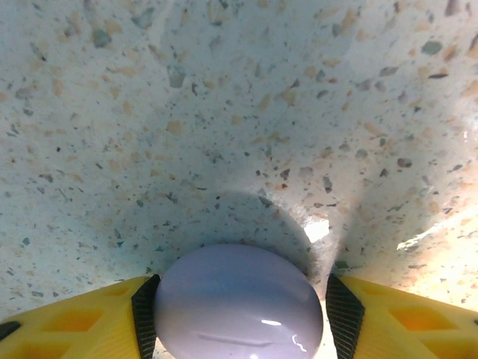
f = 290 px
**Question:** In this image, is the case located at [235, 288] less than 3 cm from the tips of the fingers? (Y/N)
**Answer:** Y

